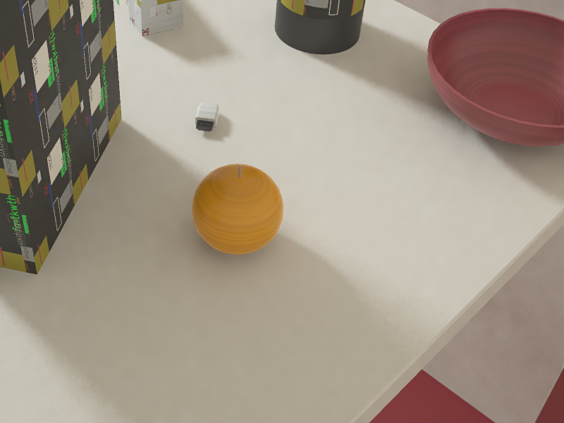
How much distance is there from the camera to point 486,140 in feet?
2.539

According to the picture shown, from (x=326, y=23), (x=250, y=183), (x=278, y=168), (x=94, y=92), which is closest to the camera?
(x=250, y=183)

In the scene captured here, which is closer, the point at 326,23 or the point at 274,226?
the point at 274,226

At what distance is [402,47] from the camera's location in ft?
2.856

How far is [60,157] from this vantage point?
623 mm

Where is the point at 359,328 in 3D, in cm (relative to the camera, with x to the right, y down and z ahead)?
(5.5, 8.4, 61.1)

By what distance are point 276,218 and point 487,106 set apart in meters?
0.285

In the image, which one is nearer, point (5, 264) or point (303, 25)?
point (5, 264)

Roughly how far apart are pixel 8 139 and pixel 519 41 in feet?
1.720

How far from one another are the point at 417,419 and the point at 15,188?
1.002 m

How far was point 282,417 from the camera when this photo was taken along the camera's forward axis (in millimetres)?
555

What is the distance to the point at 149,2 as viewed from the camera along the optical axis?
32.56 inches

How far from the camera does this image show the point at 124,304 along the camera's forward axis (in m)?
0.611

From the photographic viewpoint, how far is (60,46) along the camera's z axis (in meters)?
0.584

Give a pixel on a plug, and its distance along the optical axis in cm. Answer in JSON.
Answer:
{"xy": [206, 116], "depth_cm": 75.1}

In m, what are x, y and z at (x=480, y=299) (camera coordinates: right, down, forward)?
(0.151, 0.067, 0.652)

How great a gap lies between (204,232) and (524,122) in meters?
0.284

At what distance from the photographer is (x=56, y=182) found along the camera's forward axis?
2.054 ft
